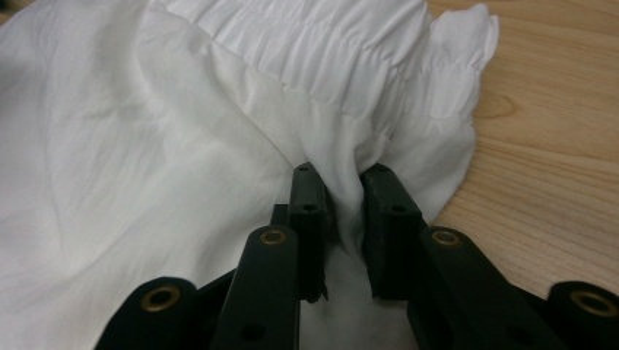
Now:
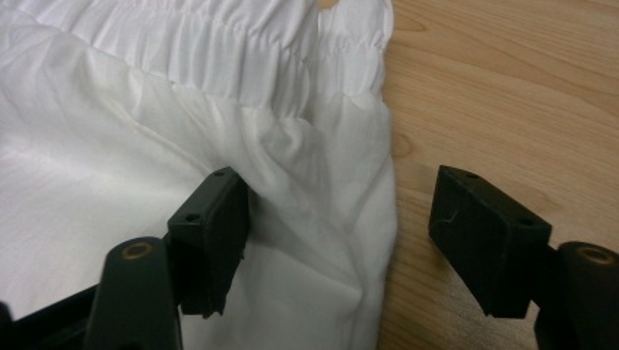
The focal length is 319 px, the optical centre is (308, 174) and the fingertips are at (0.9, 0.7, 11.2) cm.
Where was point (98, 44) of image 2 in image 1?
[221, 40]
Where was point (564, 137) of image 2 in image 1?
out of view
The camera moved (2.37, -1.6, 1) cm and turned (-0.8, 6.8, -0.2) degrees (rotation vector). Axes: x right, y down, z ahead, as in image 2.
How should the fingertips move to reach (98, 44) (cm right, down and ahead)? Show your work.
Same point in image 1: (221, 40)
Lens distortion: small
Corrected for the turn = (221, 40) rotated by (0.8, -6.8, 0.2) degrees = (179, 29)
Parallax in x = 179 − 98 = 81 px
Pixels from centre = 179 − 308 = -129 px
Depth = (focal length × move right − pixels from centre × move ahead) / parallax = (319 × 2.37 − (-129) × 1) / 81 = (756.03 − (-129)) / 81 = 885.03 / 81 = 10.9 cm
Right of the camera = (x − centre x) × depth / focal length = (98 − 308) × 10.9 / 319 = -7.2 cm
Down from the camera = (y − centre y) × depth / focal length = (44 − 174) × 10.9 / 319 = -4.4 cm
From the fingertips = (right, down, depth) − fingertips = (-7.2, -4.4, 10.9) − (0.9, 0.7, 11.2) = (-8.1, -5.1, -0.3) cm
Between the fingers? no
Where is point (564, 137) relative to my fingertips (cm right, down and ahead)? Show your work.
Same point in image 1: out of view, so can't triangulate
Depth ≈ 12.0 cm
Right of the camera = (x − centre x) × depth / focal length = (564 − 308) × 12.0 / 319 = 9.6 cm
Down from the camera = (y − centre y) × depth / focal length = (137 − 174) × 12.0 / 319 = -1.4 cm
From the fingertips = (right, down, depth) − fingertips = (9.6, -1.4, 12.0) − (0.9, 0.7, 11.2) = (8.7, -2.1, 0.8) cm
Between the fingers? no
